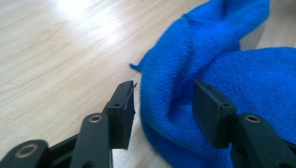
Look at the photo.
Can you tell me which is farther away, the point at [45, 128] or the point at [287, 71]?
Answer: point at [45, 128]
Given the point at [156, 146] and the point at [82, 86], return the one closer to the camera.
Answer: point at [156, 146]
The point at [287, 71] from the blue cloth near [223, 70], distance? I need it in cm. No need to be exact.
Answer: 4
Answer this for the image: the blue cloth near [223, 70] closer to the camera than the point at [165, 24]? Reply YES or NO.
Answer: YES
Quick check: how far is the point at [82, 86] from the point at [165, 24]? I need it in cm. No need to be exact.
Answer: 13
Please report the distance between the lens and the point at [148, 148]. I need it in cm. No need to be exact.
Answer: 12
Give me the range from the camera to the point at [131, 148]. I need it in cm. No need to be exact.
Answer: 12
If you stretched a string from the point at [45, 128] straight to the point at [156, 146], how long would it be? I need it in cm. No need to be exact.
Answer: 10
